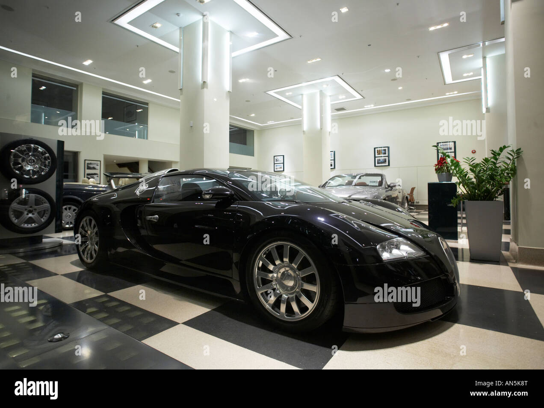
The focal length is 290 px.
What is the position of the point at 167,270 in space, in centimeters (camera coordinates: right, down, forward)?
(-74, 47, 202)

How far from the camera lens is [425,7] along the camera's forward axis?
222 inches

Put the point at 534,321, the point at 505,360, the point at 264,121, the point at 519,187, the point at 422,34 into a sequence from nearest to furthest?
the point at 505,360 → the point at 534,321 → the point at 519,187 → the point at 422,34 → the point at 264,121

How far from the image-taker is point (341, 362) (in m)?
1.23

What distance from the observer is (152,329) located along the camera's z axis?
1.55 meters

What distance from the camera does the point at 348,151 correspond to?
14.3m

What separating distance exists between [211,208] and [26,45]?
895cm

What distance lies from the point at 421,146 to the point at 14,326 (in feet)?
45.4

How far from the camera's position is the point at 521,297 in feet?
6.62

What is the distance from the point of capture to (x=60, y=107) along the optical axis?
9705 mm

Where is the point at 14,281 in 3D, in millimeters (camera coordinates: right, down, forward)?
(-2115, 637, 2351)

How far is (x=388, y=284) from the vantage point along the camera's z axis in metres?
1.30

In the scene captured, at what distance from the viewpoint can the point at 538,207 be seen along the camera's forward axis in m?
2.96

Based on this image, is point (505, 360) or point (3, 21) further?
point (3, 21)

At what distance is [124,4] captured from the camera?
18.2 feet

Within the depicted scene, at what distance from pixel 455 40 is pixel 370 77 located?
102 inches

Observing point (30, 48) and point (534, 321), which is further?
point (30, 48)

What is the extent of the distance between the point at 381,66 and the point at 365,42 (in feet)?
5.42

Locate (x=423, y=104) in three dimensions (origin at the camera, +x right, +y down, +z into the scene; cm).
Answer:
(648, -424, 1233)

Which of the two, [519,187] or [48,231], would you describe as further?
[48,231]

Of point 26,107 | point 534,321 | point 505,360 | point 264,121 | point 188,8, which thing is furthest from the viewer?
point 264,121

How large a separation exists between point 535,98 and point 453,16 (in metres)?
4.17

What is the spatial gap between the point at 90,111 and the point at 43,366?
1106cm
